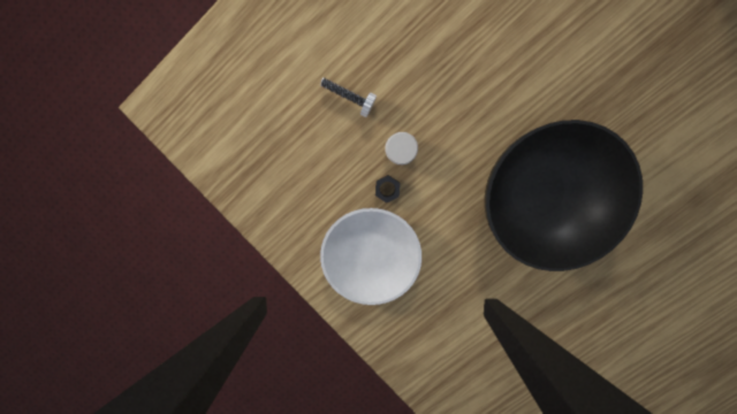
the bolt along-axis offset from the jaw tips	21.9 cm.
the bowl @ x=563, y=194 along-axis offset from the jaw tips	23.0 cm.
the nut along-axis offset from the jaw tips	22.1 cm.
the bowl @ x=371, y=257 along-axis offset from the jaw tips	23.1 cm.
